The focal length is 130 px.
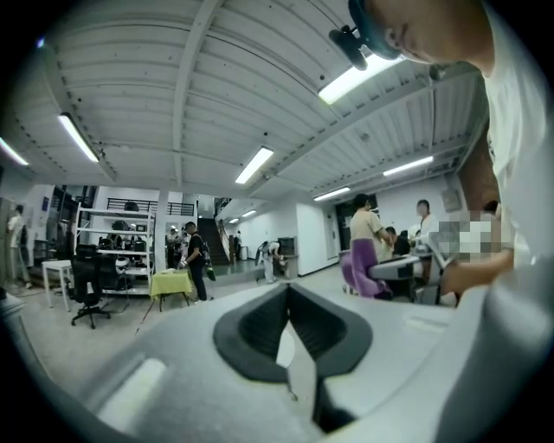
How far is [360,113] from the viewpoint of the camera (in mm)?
1419

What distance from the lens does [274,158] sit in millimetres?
2718

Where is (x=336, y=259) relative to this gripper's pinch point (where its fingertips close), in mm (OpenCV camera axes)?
(2222, 1626, 5281)

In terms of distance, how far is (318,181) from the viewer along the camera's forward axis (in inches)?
156.85

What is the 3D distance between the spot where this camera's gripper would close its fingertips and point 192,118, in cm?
242.9

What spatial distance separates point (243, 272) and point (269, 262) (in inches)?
40.03

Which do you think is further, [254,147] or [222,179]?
[222,179]

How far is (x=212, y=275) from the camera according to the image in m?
2.54

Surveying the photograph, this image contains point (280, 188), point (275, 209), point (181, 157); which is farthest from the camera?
point (275, 209)

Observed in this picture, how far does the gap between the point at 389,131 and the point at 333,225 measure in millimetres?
4278

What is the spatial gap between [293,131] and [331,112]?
69.4 centimetres

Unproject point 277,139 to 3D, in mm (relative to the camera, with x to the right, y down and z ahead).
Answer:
(-140, -1467, 2140)

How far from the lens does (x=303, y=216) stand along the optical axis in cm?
451.6

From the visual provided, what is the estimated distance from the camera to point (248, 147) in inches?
89.59

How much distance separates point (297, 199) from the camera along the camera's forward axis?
447.9 centimetres

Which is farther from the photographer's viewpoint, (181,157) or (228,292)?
(228,292)

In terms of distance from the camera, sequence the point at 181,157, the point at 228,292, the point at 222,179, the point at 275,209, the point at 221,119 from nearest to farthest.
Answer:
the point at 221,119, the point at 181,157, the point at 228,292, the point at 222,179, the point at 275,209

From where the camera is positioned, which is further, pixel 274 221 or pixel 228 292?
pixel 274 221

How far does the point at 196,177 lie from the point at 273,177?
6.918 ft

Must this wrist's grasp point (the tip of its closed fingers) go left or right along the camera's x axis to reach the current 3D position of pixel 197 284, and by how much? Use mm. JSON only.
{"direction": "left", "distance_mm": 1786}

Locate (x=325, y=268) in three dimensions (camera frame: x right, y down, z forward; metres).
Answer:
(1.547, 1.826, 4.703)

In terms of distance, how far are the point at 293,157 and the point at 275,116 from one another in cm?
97.1

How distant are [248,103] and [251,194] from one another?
285.2 cm

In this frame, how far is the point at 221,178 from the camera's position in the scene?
3.32m

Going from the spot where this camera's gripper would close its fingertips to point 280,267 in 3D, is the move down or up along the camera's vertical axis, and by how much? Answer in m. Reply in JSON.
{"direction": "down", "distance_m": 1.613}

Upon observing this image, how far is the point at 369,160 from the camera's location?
284.7 cm

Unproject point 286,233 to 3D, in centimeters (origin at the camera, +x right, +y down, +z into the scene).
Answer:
(3.4, 44.5, 466.5)
